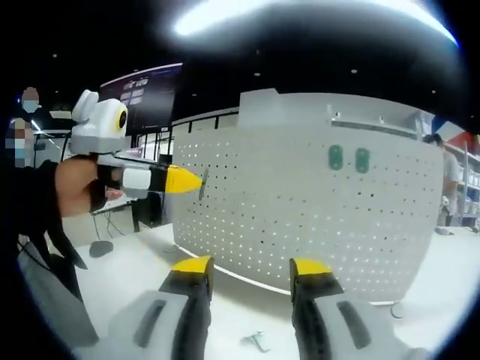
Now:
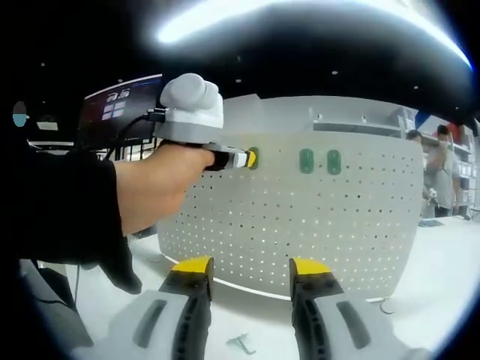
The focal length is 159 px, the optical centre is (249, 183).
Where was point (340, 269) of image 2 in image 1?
[348, 269]
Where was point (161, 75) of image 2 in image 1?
[181, 64]
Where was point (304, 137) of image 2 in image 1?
[322, 133]
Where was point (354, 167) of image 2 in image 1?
[369, 166]
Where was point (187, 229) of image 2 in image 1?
[198, 219]
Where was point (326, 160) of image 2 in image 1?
[342, 156]
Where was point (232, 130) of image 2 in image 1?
[250, 123]
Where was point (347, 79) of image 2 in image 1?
[366, 78]
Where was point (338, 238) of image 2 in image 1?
[348, 237]
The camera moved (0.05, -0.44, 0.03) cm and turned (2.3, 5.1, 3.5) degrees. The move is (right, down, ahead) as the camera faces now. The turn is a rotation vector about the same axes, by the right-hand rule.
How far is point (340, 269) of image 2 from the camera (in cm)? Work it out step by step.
Same point in image 1: (348, 269)
Lens distortion: too large to triangulate
Estimated depth ≈ 24.9 cm
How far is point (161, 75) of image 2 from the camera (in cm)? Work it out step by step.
Same point in image 1: (181, 64)
Lens distortion: too large to triangulate
Estimated depth ≈ 53.9 cm
